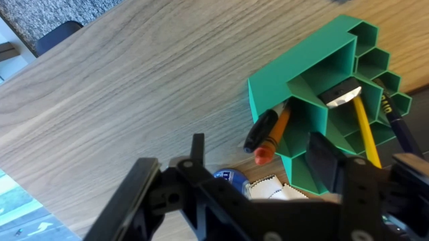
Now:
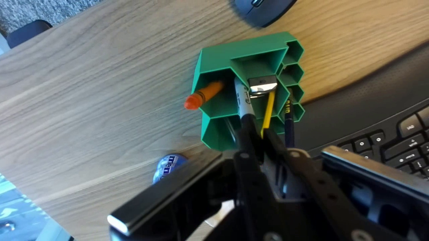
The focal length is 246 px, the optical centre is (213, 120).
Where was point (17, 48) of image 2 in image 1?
[47, 54]
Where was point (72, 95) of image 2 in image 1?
[109, 106]
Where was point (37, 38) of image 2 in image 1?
[68, 41]
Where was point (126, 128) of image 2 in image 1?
[171, 140]
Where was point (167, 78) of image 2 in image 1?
[221, 77]
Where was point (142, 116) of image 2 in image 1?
[190, 126]
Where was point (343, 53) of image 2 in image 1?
out of view
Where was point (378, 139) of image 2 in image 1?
out of view
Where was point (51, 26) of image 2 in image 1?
[82, 26]
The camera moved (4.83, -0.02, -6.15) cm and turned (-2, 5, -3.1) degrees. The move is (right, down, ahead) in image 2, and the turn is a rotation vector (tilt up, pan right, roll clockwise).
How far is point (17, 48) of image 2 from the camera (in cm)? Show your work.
In image 1: (47, 54)
Lens distortion: small
With the camera's turn undone = (47, 54) rotated by (2, -5, 3.1) degrees = (16, 30)
Parallax in y = 30 - 48 = -18 px
Pixels from centre = 30 - 120 = -90 px
Depth = (focal length * move down - pixels from centre * move ahead) / parallax = (246 * (-0.02) - (-90) * (-6.15)) / (-18) = (-4.92 - 553.5) / (-18) = -558.42 / (-18) = 31.0 cm
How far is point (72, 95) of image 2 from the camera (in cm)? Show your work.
In image 1: (109, 106)
Lens distortion: small
With the camera's turn undone = (109, 106) rotated by (2, -5, 3.1) degrees = (84, 90)
Parallax in x = 84 - 72 = 12 px
Pixels from centre = 84 - 213 = -129 px
Depth = (focal length * move right - pixels from centre * move ahead) / parallax = (246 * 4.83 - (-129) * (-6.15)) / 12 = (1188.18 - 793.35) / 12 = 394.83 / 12 = 32.9 cm
